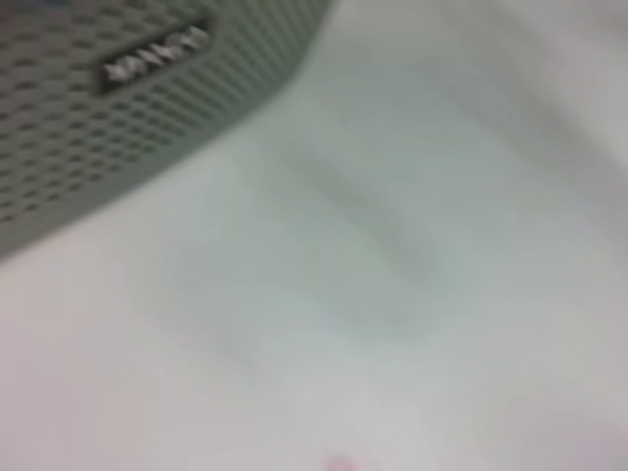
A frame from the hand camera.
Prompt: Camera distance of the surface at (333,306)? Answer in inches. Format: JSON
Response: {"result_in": 12.7}

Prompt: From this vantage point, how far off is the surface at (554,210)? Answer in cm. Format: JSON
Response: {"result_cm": 42.9}

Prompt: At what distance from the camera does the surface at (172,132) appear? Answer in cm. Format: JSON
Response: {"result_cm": 29.8}

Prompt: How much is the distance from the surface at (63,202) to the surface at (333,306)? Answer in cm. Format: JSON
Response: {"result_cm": 14.5}

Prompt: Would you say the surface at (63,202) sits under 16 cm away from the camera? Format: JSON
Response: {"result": false}

